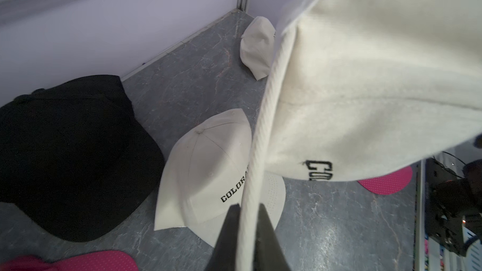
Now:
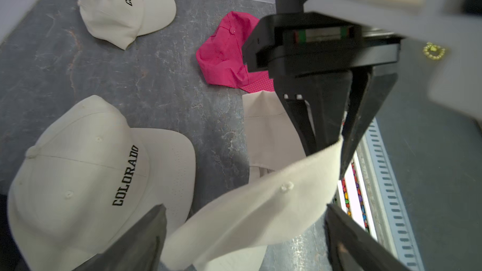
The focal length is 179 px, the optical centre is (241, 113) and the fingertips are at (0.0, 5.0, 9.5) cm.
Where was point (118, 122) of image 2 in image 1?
[250, 138]
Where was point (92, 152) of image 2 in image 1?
[234, 151]
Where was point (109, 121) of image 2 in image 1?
[247, 134]
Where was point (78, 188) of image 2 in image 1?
[219, 173]
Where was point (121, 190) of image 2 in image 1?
[231, 192]
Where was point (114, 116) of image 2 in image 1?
[249, 131]
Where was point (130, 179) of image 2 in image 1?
[239, 186]
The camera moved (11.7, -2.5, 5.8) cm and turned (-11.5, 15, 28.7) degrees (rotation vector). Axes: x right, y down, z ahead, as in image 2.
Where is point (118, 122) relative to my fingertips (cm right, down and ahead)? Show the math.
Same point in image 1: (250, 138)
Lens distortion: small
Without the rotation = (250, 138) rotated by (11.5, -15, -28.7) degrees = (207, 108)
Shift in x = 207 − 118 = 89 px
Pixels from centre = 207 − 241 = -34 px
Depth = (focal length × move right − pixels from centre × move ahead) / shift = (179 × 11.7 − (-34) × 5.8) / 89 = (2094.3 − (-197.2)) / 89 = 2291.5 / 89 = 25.7 cm
Right of the camera = (x − centre x) × depth / focal length = (118 − 241) × 25.7 / 179 = -17.7 cm
Down from the camera = (y − centre y) × depth / focal length = (122 − 113) × 25.7 / 179 = 1.3 cm
Offset = (right, down, depth) − fingertips = (-17.7, 1.3, 25.7) − (0.0, 5.0, 9.5) = (-17.7, -3.7, 16.2) cm
Would the fingertips close on that exact spot? no
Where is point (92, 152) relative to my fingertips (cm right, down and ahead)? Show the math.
Same point in image 1: (234, 151)
Lens distortion: small
Without the rotation = (234, 151) rotated by (11.5, -15, -28.7) degrees = (199, 127)
Shift in x = 199 − 92 = 107 px
Pixels from centre = 199 − 241 = -42 px
Depth = (focal length × move right − pixels from centre × move ahead) / shift = (179 × 11.7 − (-42) × 5.8) / 107 = (2094.3 − (-243.6)) / 107 = 2337.9 / 107 = 21.8 cm
Right of the camera ≈ -18.2 cm
Down from the camera ≈ 4.5 cm
Offset = (right, down, depth) − fingertips = (-18.2, 4.5, 21.8) − (0.0, 5.0, 9.5) = (-18.2, -0.5, 12.3) cm
Would the fingertips close on that exact spot? no
